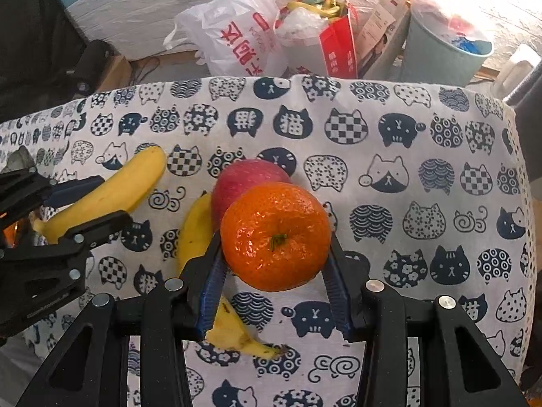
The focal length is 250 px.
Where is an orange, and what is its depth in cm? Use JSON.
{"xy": [276, 229], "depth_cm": 8.8}
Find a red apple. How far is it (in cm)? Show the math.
Location: (240, 175)
Edges: (211, 203), (274, 164)
Size in the image = √((274 − 211)² + (203 − 164)²) = 74 px
Actual size ≈ 5.6 cm
Depth = focal length × actual size / size in the image = 250 × 5.6 / 74 = 18.9 cm
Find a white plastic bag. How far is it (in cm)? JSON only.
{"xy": [231, 30], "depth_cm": 57.2}
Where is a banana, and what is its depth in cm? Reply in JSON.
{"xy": [127, 188], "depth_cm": 17.3}
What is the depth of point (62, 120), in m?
0.313
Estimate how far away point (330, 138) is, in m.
0.234
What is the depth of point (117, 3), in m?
0.605
